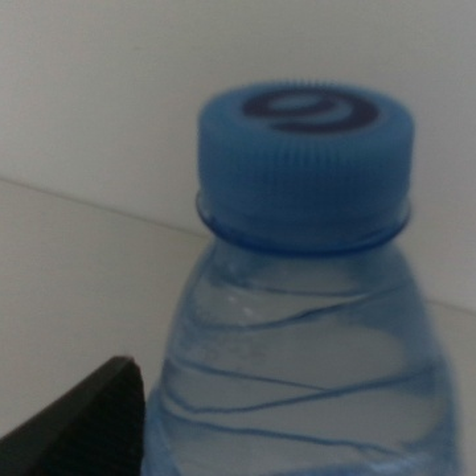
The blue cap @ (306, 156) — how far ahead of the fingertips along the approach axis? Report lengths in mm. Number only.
222
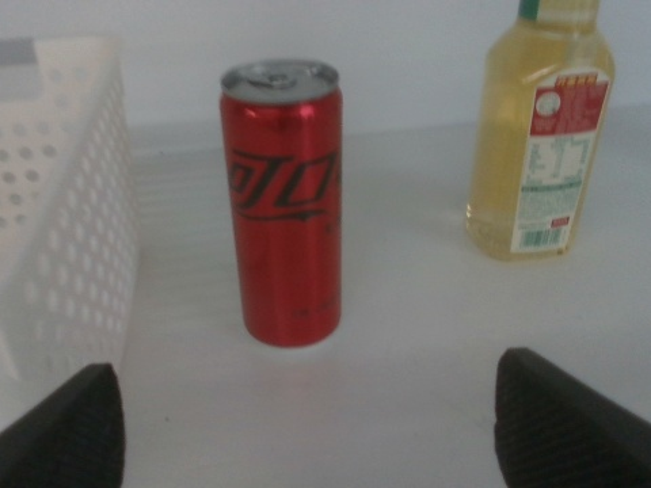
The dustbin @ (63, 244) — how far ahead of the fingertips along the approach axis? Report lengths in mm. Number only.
114
